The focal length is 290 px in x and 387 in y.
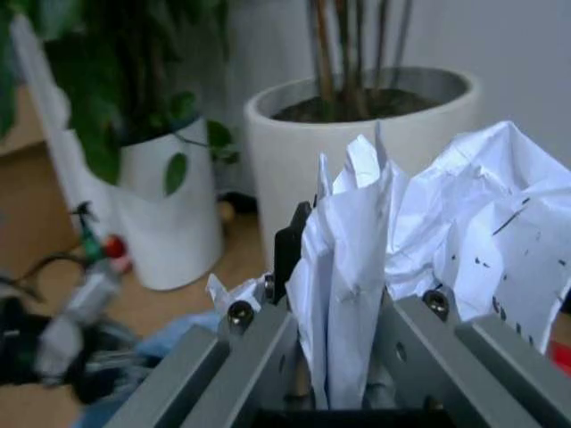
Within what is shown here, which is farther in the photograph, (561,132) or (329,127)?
(561,132)

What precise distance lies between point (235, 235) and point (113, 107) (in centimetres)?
68.0

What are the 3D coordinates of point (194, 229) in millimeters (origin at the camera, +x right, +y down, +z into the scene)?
(-318, 37, 1015)

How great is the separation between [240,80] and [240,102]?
6.9 centimetres

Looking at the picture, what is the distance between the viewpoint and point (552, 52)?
0.626 meters

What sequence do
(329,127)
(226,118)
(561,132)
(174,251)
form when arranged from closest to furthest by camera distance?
1. (329,127)
2. (561,132)
3. (174,251)
4. (226,118)

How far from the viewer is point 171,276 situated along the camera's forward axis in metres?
1.025

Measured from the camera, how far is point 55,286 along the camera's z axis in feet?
3.836

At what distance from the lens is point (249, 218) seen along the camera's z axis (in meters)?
1.363

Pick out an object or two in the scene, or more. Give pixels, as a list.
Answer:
- crumpled white paper wad (419, 241)

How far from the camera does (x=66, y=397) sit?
77.9 cm

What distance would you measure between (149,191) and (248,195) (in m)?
0.527

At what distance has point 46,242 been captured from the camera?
1.217m

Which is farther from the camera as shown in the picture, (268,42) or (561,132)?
(268,42)

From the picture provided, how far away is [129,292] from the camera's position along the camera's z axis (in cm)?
107.2

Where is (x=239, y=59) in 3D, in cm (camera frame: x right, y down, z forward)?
(-17.9, -46.9, 114.9)

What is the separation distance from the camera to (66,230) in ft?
4.192

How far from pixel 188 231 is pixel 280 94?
52.8cm
